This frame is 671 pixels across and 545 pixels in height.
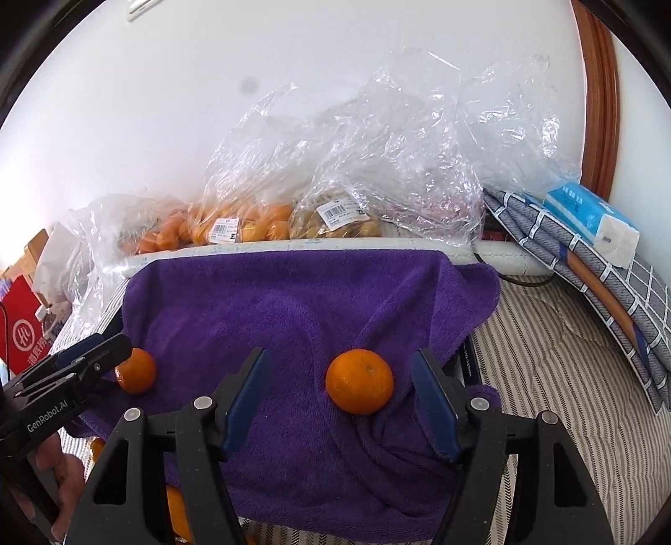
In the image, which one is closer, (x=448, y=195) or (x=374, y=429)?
(x=374, y=429)

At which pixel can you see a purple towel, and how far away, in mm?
[294,302], 224 mm

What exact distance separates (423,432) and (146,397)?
218 millimetres

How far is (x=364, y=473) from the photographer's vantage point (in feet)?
0.39

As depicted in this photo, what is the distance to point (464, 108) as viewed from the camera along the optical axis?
6.69 inches

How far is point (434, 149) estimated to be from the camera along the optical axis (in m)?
0.22

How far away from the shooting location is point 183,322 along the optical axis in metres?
0.23

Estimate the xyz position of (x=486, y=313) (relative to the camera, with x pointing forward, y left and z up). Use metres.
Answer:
(0.179, -0.115, -0.022)

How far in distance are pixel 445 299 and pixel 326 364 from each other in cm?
9.8

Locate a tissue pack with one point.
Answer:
[596,218]

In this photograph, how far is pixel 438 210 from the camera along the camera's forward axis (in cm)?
23.2

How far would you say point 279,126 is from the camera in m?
0.30

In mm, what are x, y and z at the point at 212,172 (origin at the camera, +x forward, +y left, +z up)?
(336, 196, 173)

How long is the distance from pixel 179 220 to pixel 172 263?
0.15 m

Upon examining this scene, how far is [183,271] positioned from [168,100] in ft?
1.02

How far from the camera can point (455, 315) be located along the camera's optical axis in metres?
0.17

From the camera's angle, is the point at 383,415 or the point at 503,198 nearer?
the point at 383,415

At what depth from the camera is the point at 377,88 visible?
212mm

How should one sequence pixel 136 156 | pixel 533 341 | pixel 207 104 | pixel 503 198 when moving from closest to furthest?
pixel 533 341 < pixel 503 198 < pixel 207 104 < pixel 136 156
